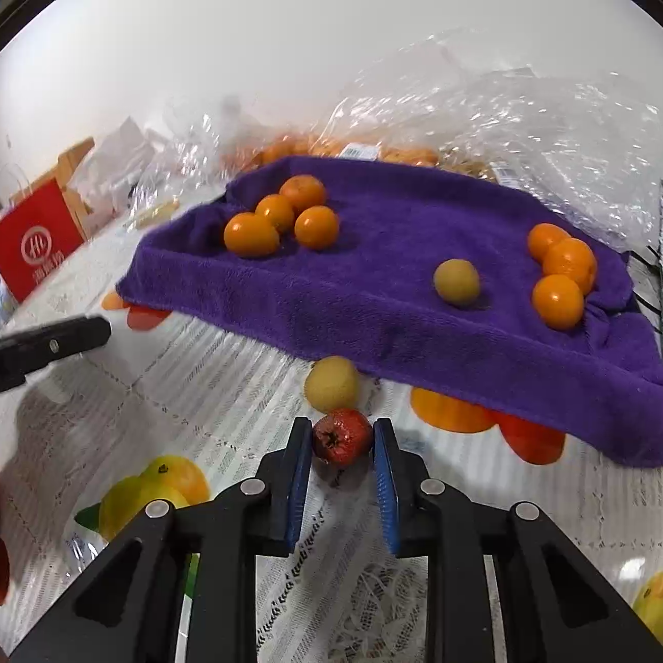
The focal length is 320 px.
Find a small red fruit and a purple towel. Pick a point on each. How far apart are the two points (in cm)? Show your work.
Small red fruit: at (341, 439), depth: about 11.1 cm
Purple towel: at (387, 286), depth: about 18.9 cm
Offset across the image: about 7.6 cm
Depth offset = 18.9 - 11.1 = 7.8 cm
Distance = sqrt(offset across the image^2 + depth offset^2) = sqrt(7.6^2 + 7.8^2) = 10.9 cm
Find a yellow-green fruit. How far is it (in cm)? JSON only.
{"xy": [456, 282], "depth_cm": 16.3}
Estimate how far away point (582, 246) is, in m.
0.153
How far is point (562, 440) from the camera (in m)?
0.120
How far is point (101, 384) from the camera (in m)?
0.151
